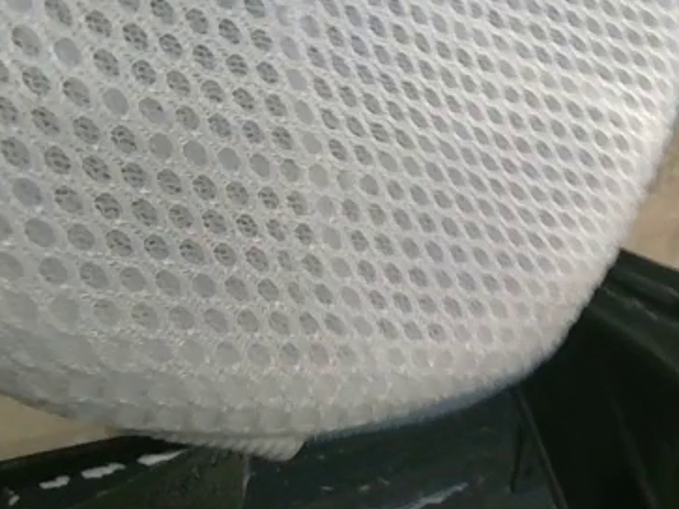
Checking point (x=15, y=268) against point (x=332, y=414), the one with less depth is point (x=15, y=268).
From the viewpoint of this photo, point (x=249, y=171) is 0.101 metres away.
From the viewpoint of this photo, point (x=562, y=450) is 0.163 metres away.
